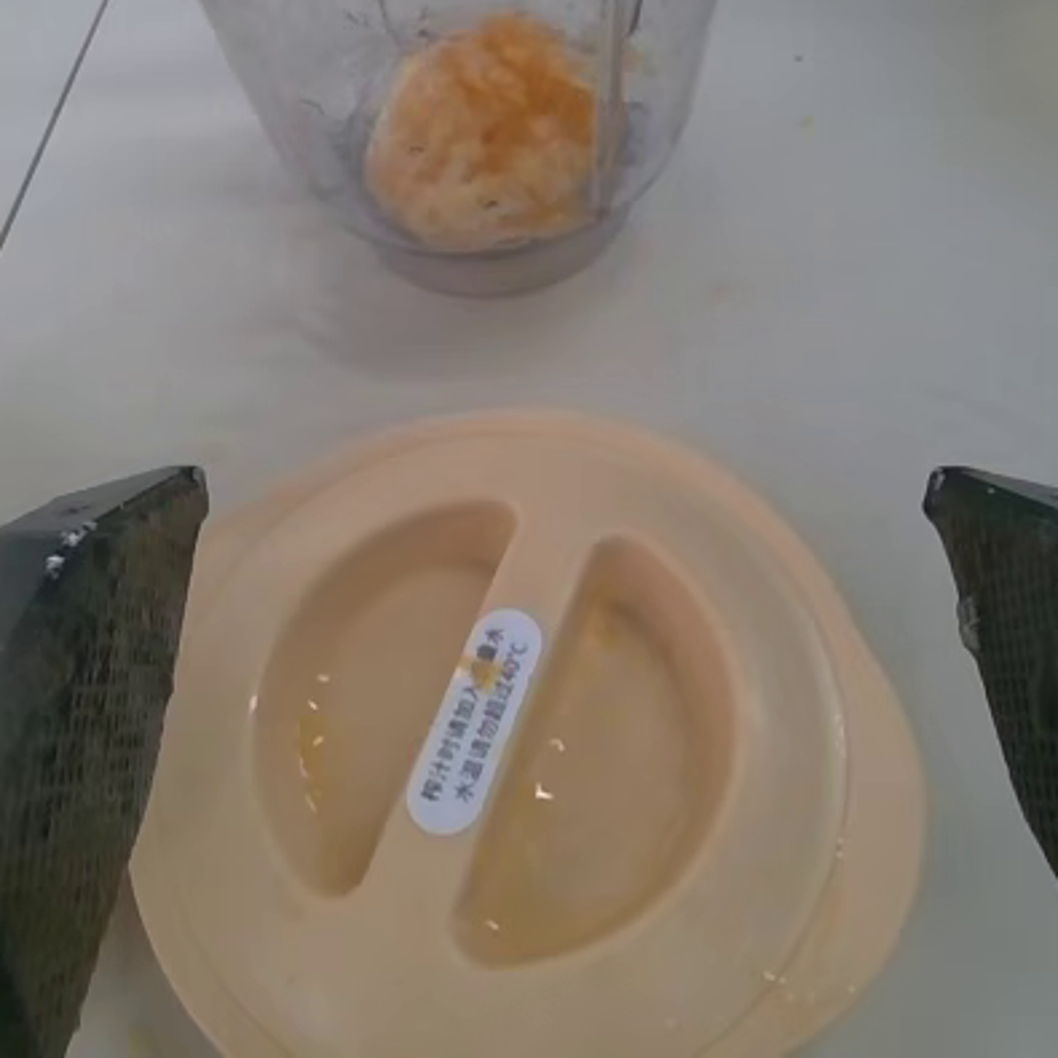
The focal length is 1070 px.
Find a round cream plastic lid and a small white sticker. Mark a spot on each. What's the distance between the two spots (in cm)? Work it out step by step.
Round cream plastic lid: at (539, 762), depth ≈ 17.3 cm
Small white sticker: at (456, 764), depth ≈ 16.3 cm
Offset across the image ≈ 1.4 cm
Depth offset = 17.3 − 16.3 = 1.0 cm
Straight-line distance = √(offset across the image² + depth offset²) = √(1.4² + 1.0²) = 1.7 cm
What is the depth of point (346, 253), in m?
0.274
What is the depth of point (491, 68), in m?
0.202
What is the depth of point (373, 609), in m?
0.194
